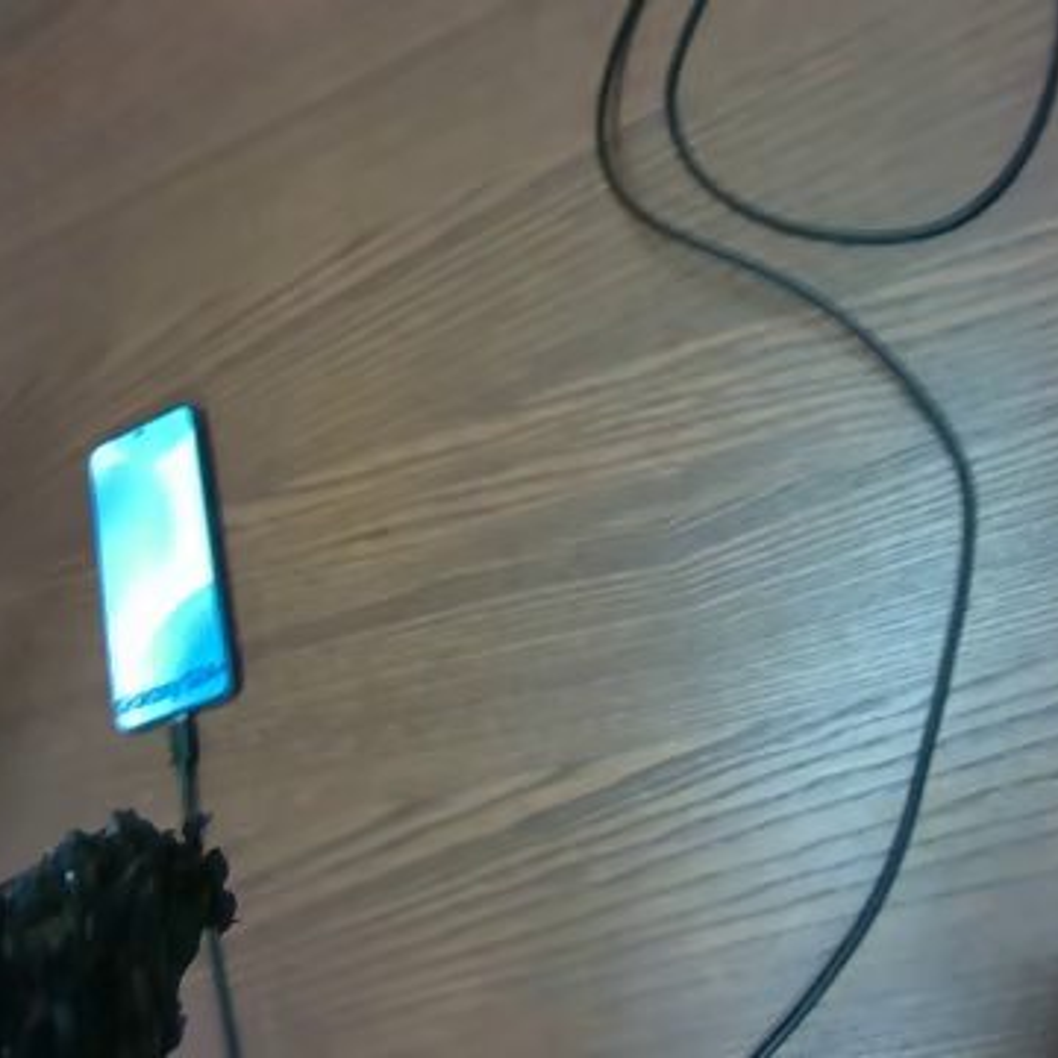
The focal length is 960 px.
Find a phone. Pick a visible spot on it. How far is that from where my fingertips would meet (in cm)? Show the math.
Where the fingertips would meet: pixel (659, 874), depth ≈ 9.5 cm
Phone: pixel (151, 471), depth ≈ 49.9 cm
Forward = object depth − fingertip depth = 49.9 − 9.5 = 40.4 cm
Right of the fingertips ≈ -26.8 cm
Down from the fingertips ≈ -6.2 cm
Straight-line distance = √(forward² + right² + down²) = √(40.4² + (-26.8)² + (-6.2)²) = 48.9 cm
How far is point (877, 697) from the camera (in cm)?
36.3
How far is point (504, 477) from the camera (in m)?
0.435
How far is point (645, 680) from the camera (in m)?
0.394
